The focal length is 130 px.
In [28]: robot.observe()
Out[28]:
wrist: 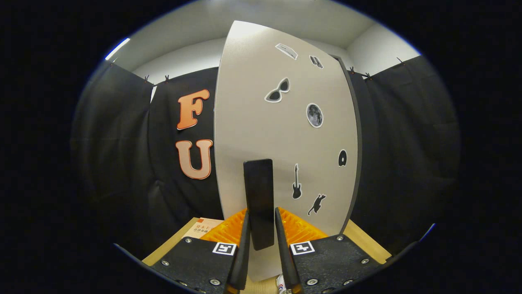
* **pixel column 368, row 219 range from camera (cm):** 77.9
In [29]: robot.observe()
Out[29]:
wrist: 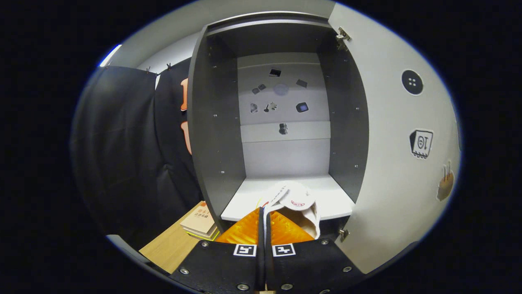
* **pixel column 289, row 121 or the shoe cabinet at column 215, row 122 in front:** shoe cabinet at column 215, row 122
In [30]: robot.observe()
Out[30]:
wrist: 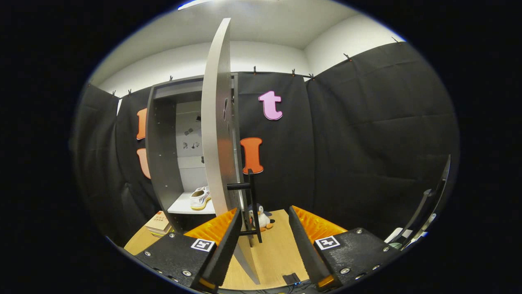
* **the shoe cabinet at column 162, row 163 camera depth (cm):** 50.1
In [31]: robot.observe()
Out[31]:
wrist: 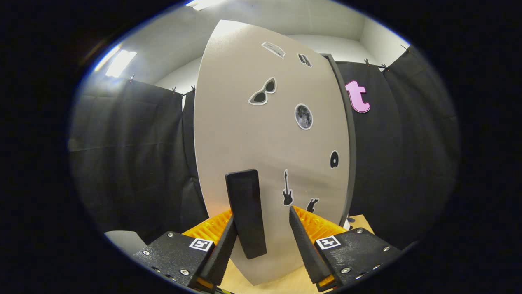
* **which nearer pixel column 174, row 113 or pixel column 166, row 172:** pixel column 166, row 172
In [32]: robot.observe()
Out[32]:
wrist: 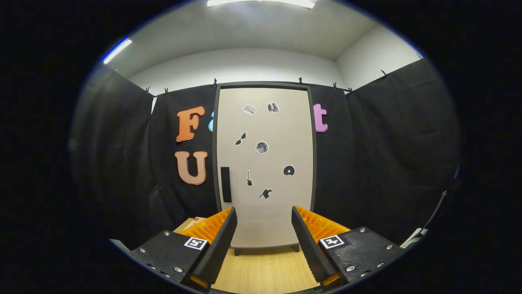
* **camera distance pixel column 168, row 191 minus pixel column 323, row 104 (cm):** -33.7
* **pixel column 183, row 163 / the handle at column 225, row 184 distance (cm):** 68.5
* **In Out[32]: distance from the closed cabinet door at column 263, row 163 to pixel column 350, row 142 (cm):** 108.5
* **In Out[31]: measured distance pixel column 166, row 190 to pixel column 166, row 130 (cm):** 59.3
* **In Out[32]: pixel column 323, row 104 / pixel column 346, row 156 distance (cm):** 63.2
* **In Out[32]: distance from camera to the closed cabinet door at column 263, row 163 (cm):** 50.8
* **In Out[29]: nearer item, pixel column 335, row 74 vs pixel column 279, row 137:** pixel column 335, row 74
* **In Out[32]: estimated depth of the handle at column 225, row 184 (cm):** 46.7
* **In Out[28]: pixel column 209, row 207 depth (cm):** 79.4
